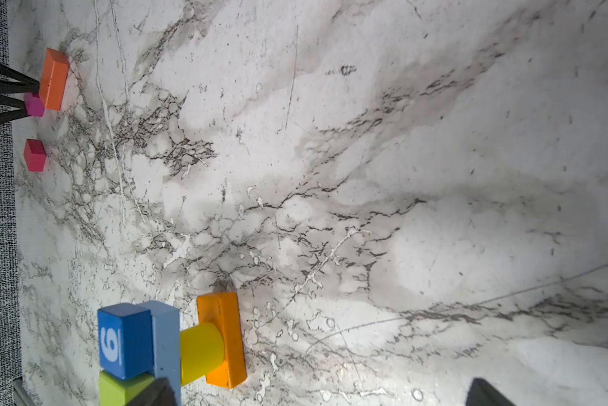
Q1. Which side edge of the frame is the yellow-green block near (118, 391) farthest from: right or left?
A1. right

Q2. From the camera's view, is it false that the yellow cylinder near (203, 348) is to the left of the gripper?
A2. no

Q3. Suppose the image is mirrored across its vertical midline. Is the yellow cylinder near (203, 348) then right or left of centre?
A3. right

